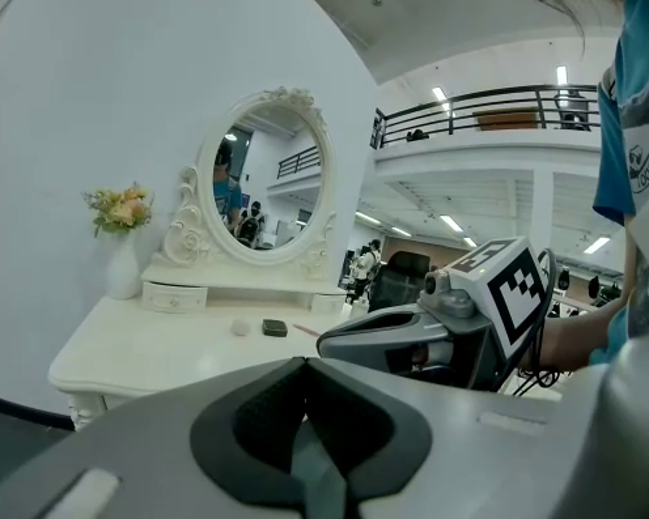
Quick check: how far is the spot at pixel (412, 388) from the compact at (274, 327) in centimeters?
48.4 centimeters
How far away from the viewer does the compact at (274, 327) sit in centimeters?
50.3 centimeters
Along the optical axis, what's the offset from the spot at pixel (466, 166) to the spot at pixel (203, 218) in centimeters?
-153.3 centimeters
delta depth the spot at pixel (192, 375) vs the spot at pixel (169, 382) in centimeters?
3.7 centimeters
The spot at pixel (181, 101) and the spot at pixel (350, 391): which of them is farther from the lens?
The spot at pixel (181, 101)
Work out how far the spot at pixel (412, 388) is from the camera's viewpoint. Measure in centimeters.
7.1 centimeters
